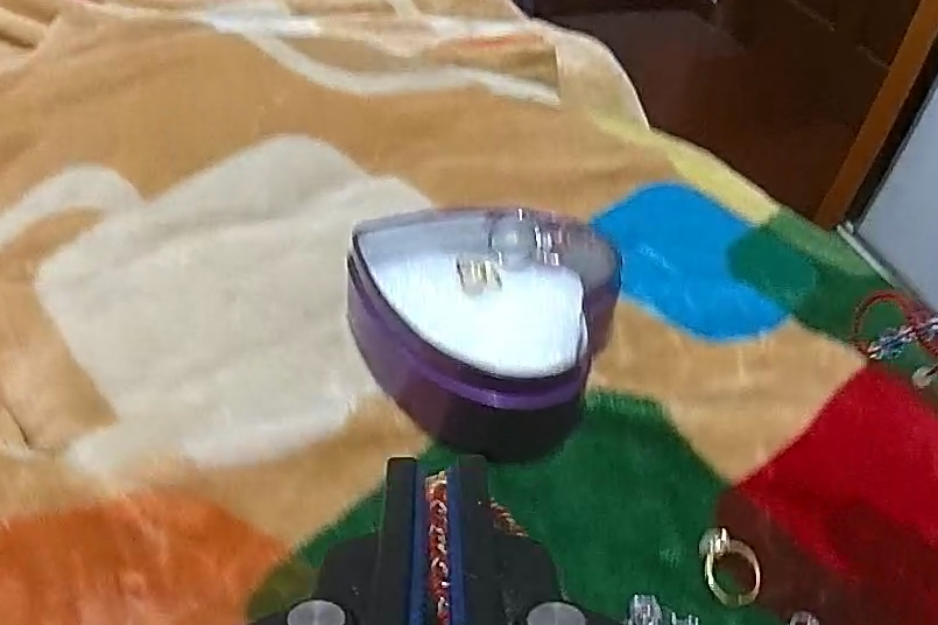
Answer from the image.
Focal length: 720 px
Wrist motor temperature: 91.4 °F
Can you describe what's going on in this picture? A dark gripper reaches in from the bottom edge over a soft, colourful blanket with patches of tan, cream, green, blue, red and orange. Ahead of it sits a purple container with a clear-looking top and something white inside. A gold-coloured ring and other small shiny items lie towards the right, with dark brown wood in the background.
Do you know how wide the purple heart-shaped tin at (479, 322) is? I'd put it at 9.0 cm.
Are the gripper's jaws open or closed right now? Nearly closed, holding a braided strand
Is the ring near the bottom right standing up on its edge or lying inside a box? It isn't in a box; it's out on the blanket.
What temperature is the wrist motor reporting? The wrist motor is reporting 91.4 °F.
